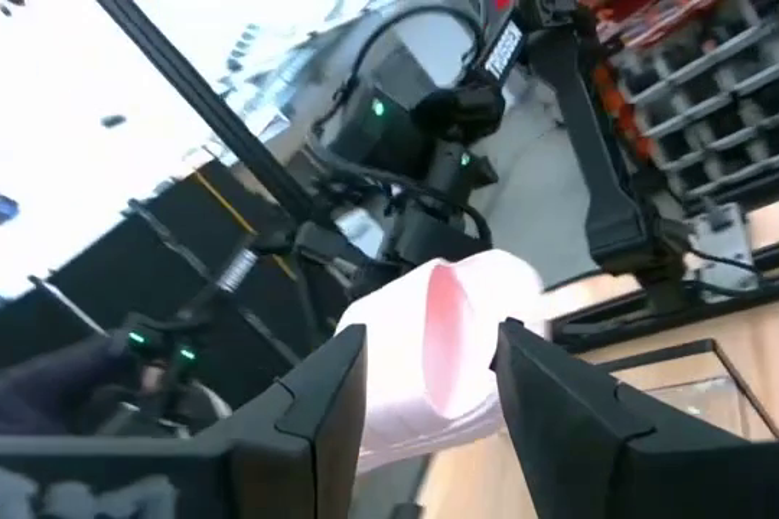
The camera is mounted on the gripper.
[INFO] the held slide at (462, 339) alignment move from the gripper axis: right: 2.8 cm and down: 6.2 cm
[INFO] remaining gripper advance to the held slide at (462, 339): 10.9 cm
